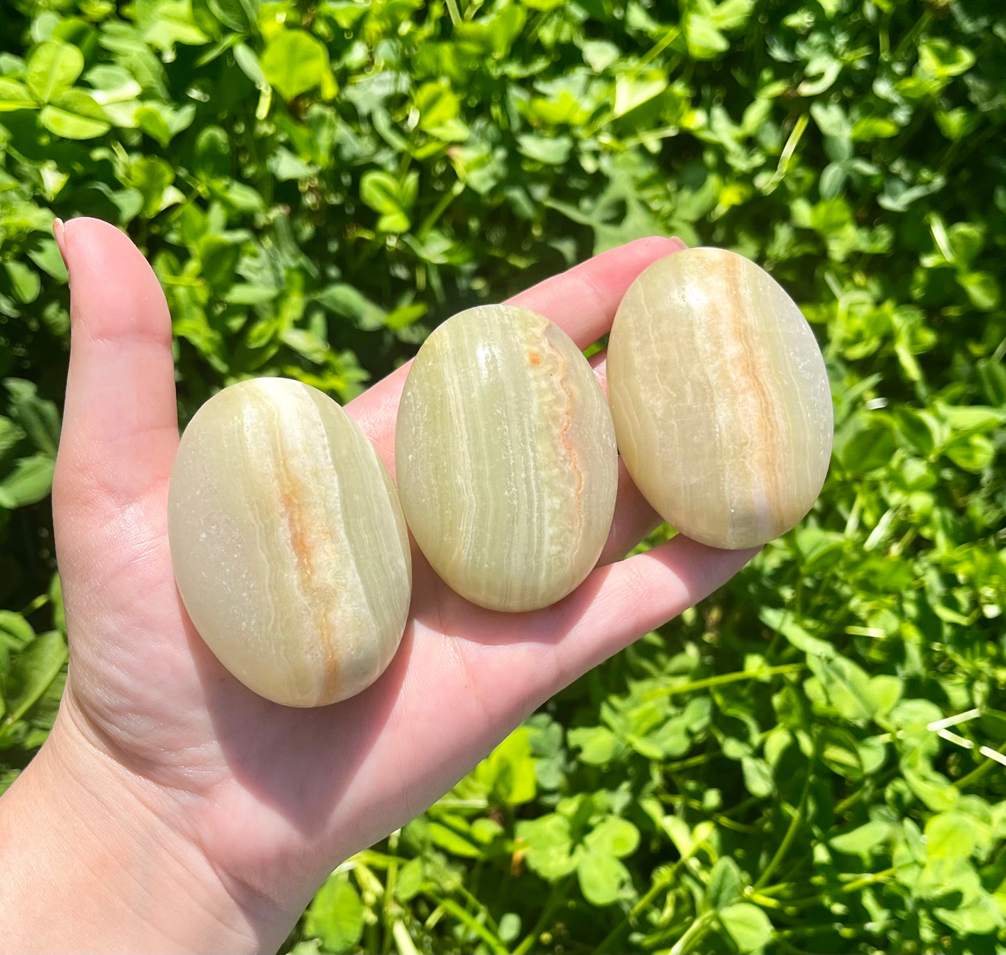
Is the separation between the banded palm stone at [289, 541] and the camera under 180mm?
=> No.
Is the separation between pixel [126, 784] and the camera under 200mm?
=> No.
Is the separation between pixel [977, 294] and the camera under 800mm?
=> Yes.
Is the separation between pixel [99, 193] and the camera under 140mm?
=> No.
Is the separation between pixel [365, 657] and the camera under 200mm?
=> No.
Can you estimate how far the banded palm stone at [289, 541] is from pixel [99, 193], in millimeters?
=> 94mm.
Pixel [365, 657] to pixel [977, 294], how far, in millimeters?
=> 197mm.
